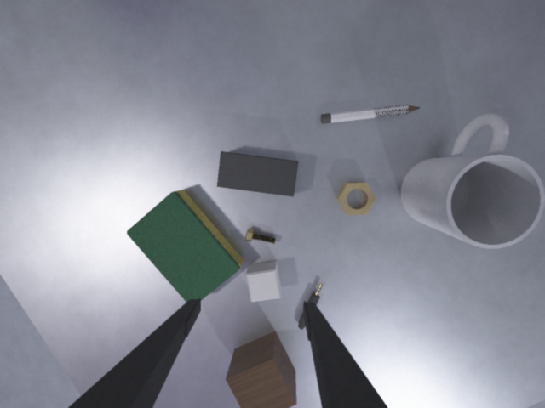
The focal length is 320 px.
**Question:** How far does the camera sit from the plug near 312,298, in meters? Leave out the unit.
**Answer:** 0.336

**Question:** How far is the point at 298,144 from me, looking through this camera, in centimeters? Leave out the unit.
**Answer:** 32.6

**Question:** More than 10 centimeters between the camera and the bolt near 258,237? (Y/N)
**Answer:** Y

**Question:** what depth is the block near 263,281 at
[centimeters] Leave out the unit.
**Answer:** 31.4

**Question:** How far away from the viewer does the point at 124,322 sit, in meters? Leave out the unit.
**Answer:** 0.360

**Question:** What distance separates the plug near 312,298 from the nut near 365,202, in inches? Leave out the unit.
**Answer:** 4.6

